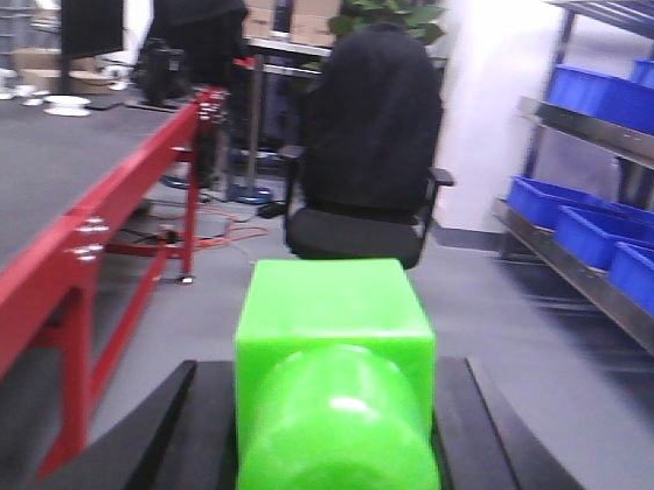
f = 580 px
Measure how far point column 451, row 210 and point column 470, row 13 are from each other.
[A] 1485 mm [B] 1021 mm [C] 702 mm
B
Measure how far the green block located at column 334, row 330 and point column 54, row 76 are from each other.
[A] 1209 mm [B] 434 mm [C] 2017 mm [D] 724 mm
C
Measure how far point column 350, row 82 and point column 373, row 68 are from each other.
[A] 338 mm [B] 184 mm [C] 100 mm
C
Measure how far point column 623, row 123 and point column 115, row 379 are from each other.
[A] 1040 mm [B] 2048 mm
B
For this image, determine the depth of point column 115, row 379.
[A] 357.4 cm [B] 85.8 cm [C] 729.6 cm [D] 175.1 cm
D
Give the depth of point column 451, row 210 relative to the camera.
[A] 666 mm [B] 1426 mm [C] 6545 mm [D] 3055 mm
D
